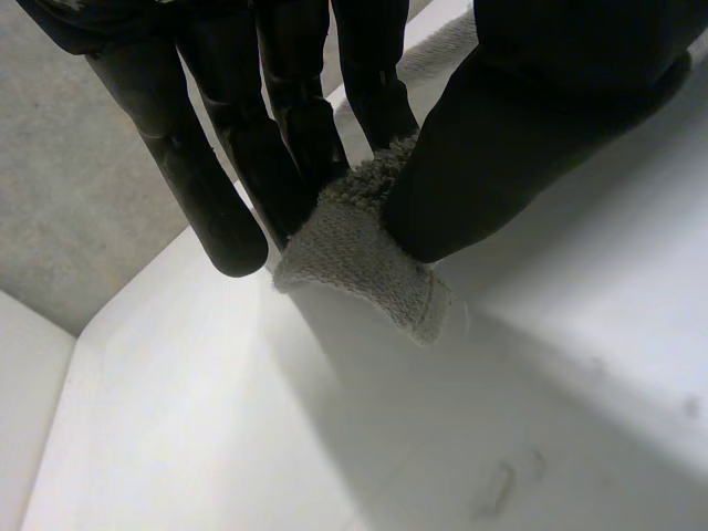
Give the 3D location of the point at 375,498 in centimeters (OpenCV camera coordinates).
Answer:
(0.7, 7.6, 14.3)

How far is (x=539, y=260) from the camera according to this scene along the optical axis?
6.64 inches

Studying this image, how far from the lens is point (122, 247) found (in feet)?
1.91

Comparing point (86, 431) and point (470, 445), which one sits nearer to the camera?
point (470, 445)

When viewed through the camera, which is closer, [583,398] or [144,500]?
[583,398]

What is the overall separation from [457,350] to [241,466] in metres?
0.11

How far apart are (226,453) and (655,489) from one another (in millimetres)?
175

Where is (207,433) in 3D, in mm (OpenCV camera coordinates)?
(-79, 88, 231)

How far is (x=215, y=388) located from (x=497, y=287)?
175 millimetres

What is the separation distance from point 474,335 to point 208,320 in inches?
9.14

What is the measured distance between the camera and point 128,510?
0.751 ft

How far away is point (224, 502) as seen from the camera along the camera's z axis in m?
0.19

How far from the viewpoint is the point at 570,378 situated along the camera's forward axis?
0.431ft

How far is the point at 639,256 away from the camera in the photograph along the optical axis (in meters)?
0.15

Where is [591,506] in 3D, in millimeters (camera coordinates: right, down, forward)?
(59, 59, 108)

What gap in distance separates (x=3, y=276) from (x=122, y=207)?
0.531 ft

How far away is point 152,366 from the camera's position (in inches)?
13.46

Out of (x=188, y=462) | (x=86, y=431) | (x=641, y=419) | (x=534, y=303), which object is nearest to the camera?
(x=641, y=419)

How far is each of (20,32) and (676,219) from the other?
2.068ft

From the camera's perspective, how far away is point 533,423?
129mm

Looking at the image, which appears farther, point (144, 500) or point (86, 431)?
point (86, 431)

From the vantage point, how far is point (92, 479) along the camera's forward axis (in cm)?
27.9

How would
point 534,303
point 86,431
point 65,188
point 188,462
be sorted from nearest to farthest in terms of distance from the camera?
1. point 534,303
2. point 188,462
3. point 86,431
4. point 65,188
